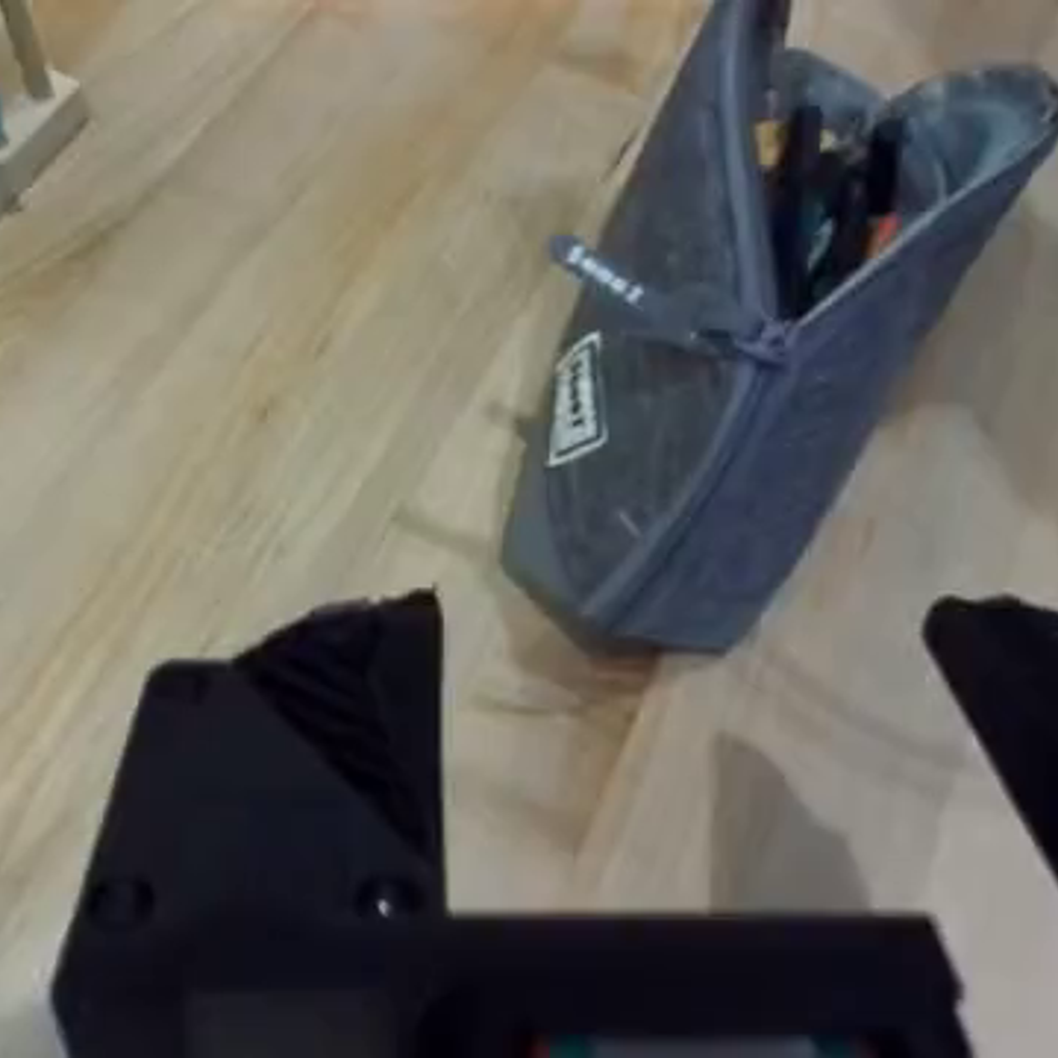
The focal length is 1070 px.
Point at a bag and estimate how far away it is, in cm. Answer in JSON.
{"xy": [712, 409], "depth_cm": 26.2}
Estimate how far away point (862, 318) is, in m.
0.276
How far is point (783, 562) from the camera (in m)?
0.306
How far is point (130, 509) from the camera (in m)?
0.323
